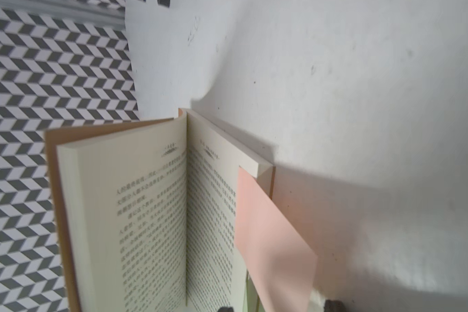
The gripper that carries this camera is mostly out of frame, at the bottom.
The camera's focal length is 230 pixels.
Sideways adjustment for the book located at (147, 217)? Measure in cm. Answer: For the book located at (147, 217): 7.6 centimetres to the left.
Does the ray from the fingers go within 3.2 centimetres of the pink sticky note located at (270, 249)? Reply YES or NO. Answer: YES
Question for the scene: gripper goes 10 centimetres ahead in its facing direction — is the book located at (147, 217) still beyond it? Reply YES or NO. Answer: NO
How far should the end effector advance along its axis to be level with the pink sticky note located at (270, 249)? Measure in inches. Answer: About 0.8 inches, forward only.
